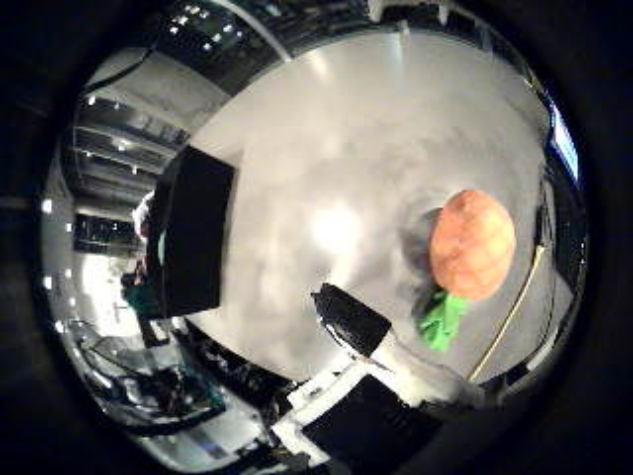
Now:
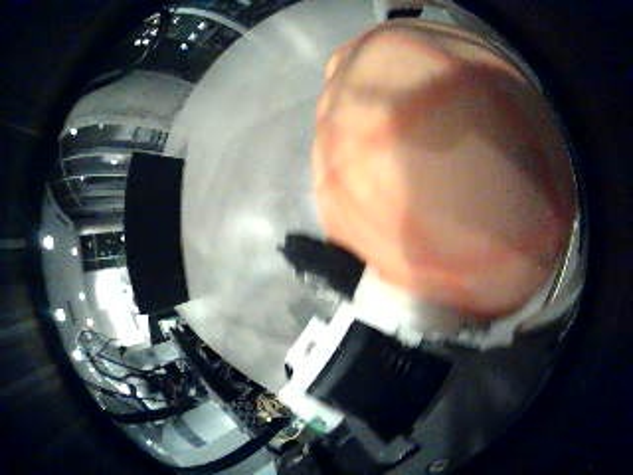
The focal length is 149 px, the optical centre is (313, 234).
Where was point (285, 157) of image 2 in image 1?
[383, 201]
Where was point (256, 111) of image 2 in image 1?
[349, 155]
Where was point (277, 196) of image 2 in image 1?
[376, 225]
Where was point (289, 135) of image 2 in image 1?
[385, 187]
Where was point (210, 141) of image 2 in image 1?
[287, 161]
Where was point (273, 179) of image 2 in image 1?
[373, 213]
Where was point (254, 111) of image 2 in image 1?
[347, 154]
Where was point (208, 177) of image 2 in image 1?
[288, 194]
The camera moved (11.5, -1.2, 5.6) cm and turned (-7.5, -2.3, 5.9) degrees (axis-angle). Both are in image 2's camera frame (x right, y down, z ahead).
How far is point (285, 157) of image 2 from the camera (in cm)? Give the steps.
Match in image 1: (383, 201)
Lens distortion: small
With the camera's turn undone = (383, 201) rotated by (7.5, 2.3, -5.9) degrees = (389, 171)
Parallax in x = 389 - 285 = 104 px
Pixels from centre = 389 - 313 = 76 px
Depth = (focal length · move right - pixels from centre · move ahead) / parallax = (149 · 11.5 - 76 · 5.6) / 104 = (1713.5 - 425.6) / 104 = 1287.9 / 104 = 12.4 cm
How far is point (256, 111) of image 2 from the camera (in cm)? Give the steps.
Match in image 1: (349, 155)
Lens distortion: too large to triangulate
Estimated depth ≈ 13.3 cm
